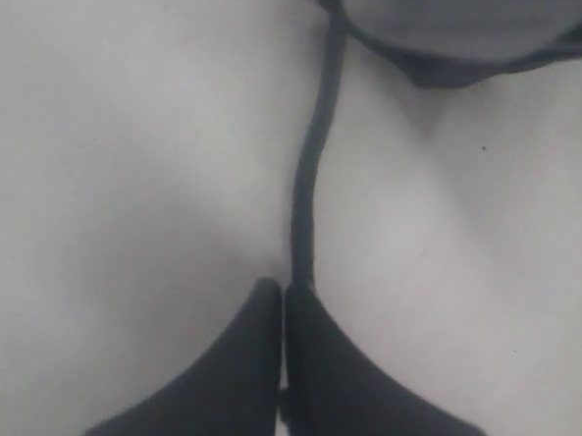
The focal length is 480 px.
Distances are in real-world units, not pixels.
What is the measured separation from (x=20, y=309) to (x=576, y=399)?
0.638 ft

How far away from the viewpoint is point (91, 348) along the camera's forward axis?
0.145 m

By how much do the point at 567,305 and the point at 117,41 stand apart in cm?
18.7

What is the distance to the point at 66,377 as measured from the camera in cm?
14.3

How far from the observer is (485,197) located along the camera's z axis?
0.182 metres

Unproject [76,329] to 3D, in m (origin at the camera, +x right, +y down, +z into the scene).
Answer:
(-0.063, 0.032, 0.144)

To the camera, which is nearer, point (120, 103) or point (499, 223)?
point (120, 103)

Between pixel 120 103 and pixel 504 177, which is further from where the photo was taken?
pixel 504 177

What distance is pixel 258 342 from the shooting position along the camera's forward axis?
0.086 metres

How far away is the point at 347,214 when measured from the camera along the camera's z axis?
167mm

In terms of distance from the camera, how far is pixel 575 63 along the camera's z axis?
0.198 metres

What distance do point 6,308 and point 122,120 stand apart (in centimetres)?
6.4

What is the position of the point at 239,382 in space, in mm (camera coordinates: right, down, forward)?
(-7, 24, 72)

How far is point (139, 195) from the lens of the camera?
15.0cm

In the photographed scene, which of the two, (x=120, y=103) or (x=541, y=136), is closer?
(x=120, y=103)

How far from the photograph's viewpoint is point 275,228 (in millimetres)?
160

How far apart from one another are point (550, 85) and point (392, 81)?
0.069 meters

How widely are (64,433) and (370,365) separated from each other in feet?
0.353

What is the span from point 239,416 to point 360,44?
145 mm

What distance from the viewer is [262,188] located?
160 millimetres

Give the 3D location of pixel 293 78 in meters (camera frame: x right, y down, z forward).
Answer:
(0.001, -0.048, 0.165)
